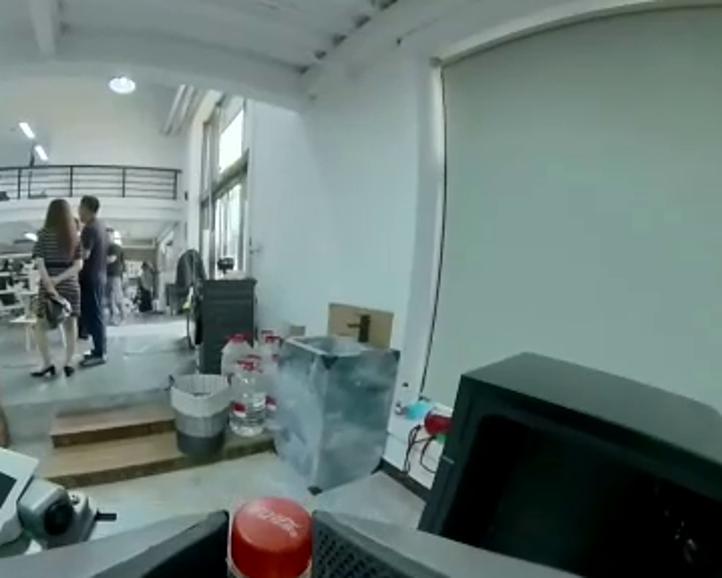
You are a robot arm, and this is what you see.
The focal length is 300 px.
<question>Estimate the camera's range to the spot at column 320, row 164. Report lengths in m. No need to be exact. Return JSON.</question>
<answer>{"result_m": 2.4}</answer>
<question>nearer the camera? the spot at column 411, row 452 or the spot at column 53, row 492
Return JSON.</question>
<answer>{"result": "spot at column 53, row 492"}</answer>
<question>So how much further back is the spot at column 13, row 192 than the spot at column 455, row 113, then (m)? No need to be exact. Return JSON.</question>
<answer>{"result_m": 1.8}</answer>
